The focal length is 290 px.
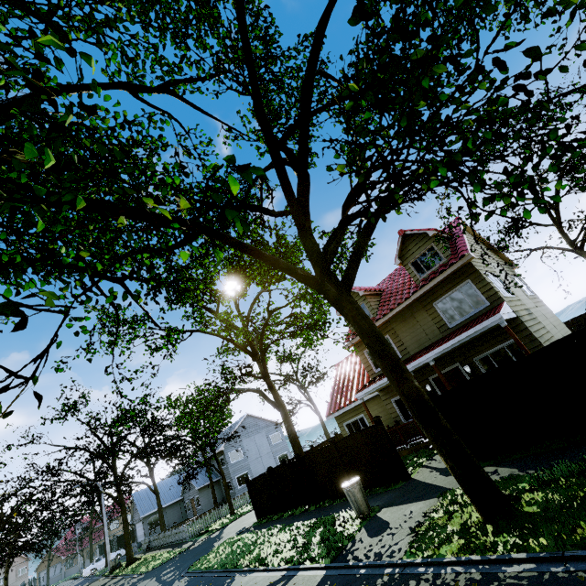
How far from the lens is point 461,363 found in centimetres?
1358

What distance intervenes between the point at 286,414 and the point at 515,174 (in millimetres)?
19026

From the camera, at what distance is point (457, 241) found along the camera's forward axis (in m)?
14.4

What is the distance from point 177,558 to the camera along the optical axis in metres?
18.4

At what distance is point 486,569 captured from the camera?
14.8 feet

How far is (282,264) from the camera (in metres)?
6.76

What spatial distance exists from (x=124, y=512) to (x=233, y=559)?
80.4 ft

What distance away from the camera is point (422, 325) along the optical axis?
48.8 feet

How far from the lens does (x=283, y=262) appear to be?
6797mm

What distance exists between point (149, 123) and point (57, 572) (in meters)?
93.8

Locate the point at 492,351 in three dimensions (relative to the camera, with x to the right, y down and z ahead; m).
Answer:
(8.61, 2.51, 12.66)

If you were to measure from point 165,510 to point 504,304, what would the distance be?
5052 cm

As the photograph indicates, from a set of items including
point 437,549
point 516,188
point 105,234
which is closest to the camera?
point 516,188

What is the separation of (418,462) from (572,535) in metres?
8.12

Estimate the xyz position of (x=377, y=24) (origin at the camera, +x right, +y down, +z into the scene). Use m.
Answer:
(2.23, -7.07, 7.71)

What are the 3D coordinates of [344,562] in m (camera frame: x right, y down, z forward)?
(1.23, 6.40, 6.95)

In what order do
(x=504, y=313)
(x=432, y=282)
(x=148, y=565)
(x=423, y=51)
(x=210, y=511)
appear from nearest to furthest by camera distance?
(x=423, y=51)
(x=504, y=313)
(x=432, y=282)
(x=148, y=565)
(x=210, y=511)

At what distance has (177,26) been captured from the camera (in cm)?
947

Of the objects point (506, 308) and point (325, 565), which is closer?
point (325, 565)

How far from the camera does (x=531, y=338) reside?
38.2ft

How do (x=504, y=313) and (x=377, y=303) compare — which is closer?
(x=504, y=313)

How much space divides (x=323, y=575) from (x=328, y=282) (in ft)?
23.0

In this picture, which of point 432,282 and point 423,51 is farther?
point 432,282
